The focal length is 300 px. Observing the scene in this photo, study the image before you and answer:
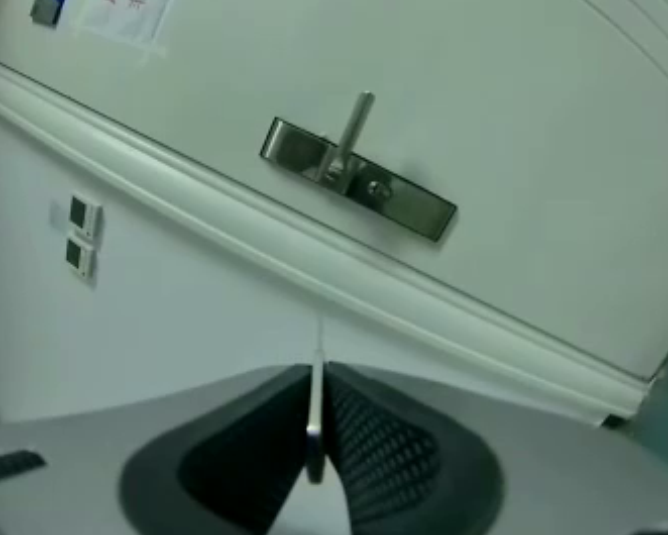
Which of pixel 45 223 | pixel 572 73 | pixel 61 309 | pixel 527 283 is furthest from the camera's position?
pixel 61 309

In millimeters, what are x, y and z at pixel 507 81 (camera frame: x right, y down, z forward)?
(275, -277, 383)

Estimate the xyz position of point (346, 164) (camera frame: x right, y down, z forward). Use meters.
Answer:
(0.018, -0.143, 0.406)

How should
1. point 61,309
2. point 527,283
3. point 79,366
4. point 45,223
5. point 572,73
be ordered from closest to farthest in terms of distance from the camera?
point 572,73 → point 527,283 → point 45,223 → point 61,309 → point 79,366

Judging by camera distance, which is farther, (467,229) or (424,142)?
(467,229)

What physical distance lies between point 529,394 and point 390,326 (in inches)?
14.71

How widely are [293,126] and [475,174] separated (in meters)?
0.299

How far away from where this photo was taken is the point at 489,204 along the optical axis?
1.516ft

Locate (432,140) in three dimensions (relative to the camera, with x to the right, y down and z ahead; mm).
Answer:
(155, -192, 432)

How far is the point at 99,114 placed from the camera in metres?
0.457

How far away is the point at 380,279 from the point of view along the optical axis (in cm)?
52.2

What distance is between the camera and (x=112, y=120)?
46.2 centimetres

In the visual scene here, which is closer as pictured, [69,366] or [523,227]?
[523,227]

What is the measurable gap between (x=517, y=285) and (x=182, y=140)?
2.134 ft

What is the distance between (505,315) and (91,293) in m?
0.908

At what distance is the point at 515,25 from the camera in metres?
0.344

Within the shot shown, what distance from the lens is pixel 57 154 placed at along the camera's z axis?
49.6 centimetres

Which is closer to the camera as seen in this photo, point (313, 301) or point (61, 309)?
point (313, 301)

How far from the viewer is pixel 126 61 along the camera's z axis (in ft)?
1.351

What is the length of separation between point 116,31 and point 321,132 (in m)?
0.456

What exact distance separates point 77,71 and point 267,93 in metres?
0.434

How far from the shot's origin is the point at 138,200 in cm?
51.8

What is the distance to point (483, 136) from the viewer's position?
0.421 metres
